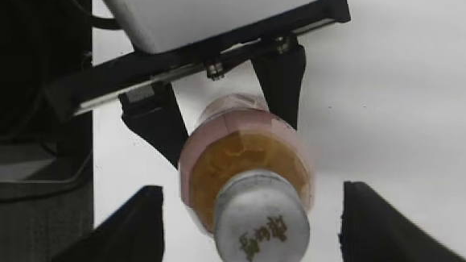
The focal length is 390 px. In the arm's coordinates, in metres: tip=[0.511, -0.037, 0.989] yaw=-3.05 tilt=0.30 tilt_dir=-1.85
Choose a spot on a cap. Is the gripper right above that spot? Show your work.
Cap: at (261, 234)
Going straight down, the gripper lands at: (255, 214)
Offset right in the image ≈ 0.001 m
Offset up in the image ≈ -0.004 m
Image right, in the arm's axes = (cos(yaw), sin(yaw)) = (cos(-3.05), sin(-3.05)) = (-0.996, -0.091)
Image up, in the arm's axes = (-sin(yaw), cos(yaw)) = (0.091, -0.996)
Move = offset right × image right + offset up × image up = 0.001 × (-0.996, -0.091) + (-0.004) × (0.091, -0.996) = (-0.001, 0.004) m
New position = tip + move = (0.511, -0.037) + (-0.001, 0.004) = (0.510, -0.033) m
Length of the move = √((-0.001)² + 0.004²) = 0.004 m
Lined up (within 0.02 m)? 0.004 < 0.02, so yes
